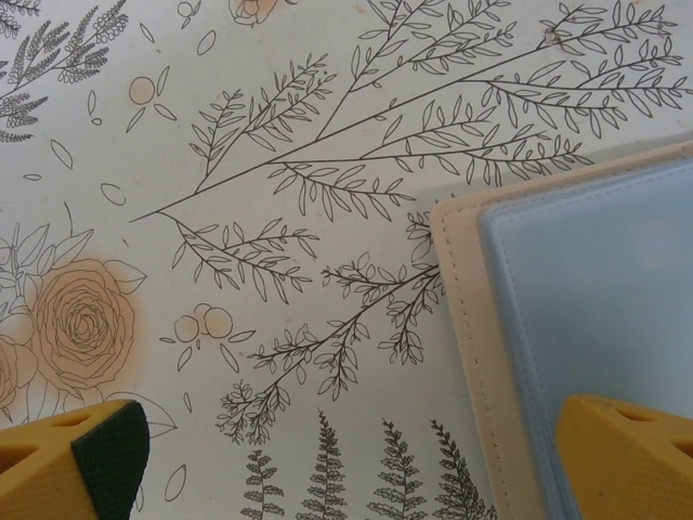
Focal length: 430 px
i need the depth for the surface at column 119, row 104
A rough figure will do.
Close to 14 cm.
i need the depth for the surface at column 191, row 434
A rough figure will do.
Close to 13 cm.
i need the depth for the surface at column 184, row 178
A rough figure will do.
Close to 13 cm.
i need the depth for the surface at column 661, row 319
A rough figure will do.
Close to 10 cm.
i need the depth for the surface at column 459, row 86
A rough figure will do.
Close to 11 cm.
